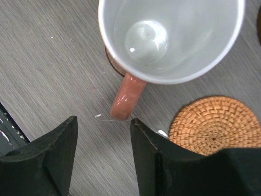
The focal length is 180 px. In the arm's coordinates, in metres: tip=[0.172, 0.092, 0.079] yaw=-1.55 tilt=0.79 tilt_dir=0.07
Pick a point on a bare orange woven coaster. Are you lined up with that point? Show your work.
Bare orange woven coaster: at (215, 124)
Going straight down, the gripper lands at: (107, 109)
Error right in the picture ≈ 0.128 m
Error up in the picture ≈ -0.017 m
Picture right, in the arm's axes = (cos(yaw), sin(yaw)) = (cos(-1.55), sin(-1.55)) = (0.021, -1.000)
Picture up, in the arm's axes = (-sin(yaw), cos(yaw)) = (1.000, 0.021)
Move = error right * picture right + error up * picture up = 0.128 * (0.021, -1.000) + (-0.017) * (1.000, 0.021) = (-0.014, -0.128) m
Goal = tip + move = (0.172, 0.092) + (-0.014, -0.128) = (0.158, -0.036) m
Length of the move = sqrt((-0.014)^2 + (-0.128)^2) = 0.129 m
Lined up (within 0.02 m)? 0.129 >= 0.02, so no
